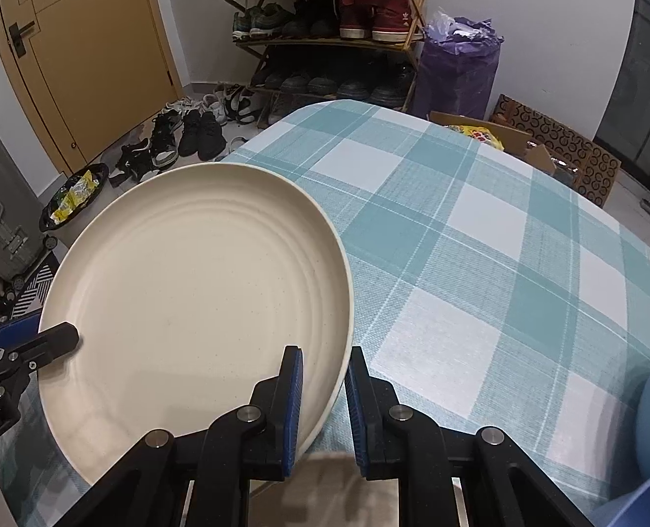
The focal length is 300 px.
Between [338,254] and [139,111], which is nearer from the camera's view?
[338,254]

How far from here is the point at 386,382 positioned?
0.09m

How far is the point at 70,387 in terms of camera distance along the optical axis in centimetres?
12.0

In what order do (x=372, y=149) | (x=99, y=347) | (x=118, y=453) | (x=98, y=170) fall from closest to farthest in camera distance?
1. (x=118, y=453)
2. (x=99, y=347)
3. (x=372, y=149)
4. (x=98, y=170)

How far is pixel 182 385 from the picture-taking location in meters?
0.13

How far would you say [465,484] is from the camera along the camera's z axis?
5.8cm

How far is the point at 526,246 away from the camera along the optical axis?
24.0cm

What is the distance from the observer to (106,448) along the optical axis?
0.10m

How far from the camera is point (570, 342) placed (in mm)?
182

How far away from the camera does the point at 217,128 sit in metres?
1.15

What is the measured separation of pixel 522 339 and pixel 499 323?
2.3cm

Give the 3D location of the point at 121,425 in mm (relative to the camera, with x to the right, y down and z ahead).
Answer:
(-109, 85, 117)

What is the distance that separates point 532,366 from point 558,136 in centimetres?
93.4

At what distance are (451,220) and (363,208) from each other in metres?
0.08

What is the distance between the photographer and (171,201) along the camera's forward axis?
7.21 inches

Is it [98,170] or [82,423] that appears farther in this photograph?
[98,170]

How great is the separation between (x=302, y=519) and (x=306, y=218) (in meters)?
0.17

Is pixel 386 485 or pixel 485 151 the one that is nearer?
pixel 386 485

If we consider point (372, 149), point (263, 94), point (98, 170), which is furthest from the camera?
point (263, 94)

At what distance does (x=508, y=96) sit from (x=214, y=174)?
102.4cm

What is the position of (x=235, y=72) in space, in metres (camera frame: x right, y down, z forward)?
(-0.490, -1.076, 1.388)

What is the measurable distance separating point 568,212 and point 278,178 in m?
0.33

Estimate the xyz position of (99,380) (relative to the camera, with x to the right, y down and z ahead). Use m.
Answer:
(-0.131, 0.066, 0.130)
